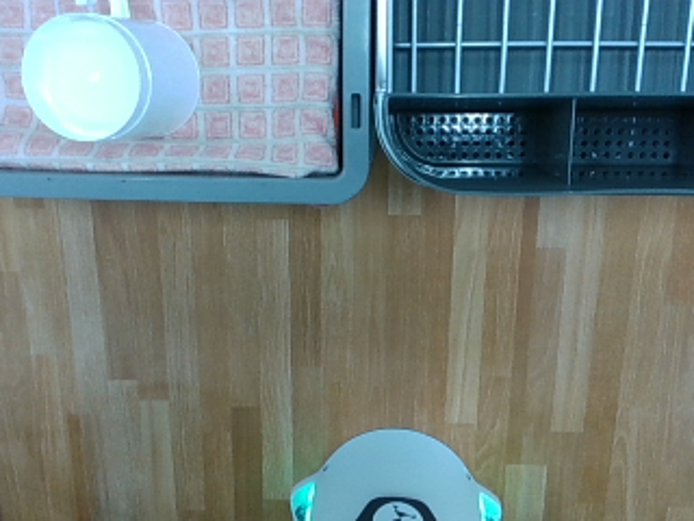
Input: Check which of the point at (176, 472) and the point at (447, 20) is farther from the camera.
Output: The point at (176, 472) is the more distant one.
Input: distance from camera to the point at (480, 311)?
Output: Roughly 552 mm.
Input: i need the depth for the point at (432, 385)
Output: I'd say 574 mm.
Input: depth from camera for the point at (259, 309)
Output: It's roughly 562 mm from the lens.
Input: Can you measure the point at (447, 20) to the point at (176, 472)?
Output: ~455 mm
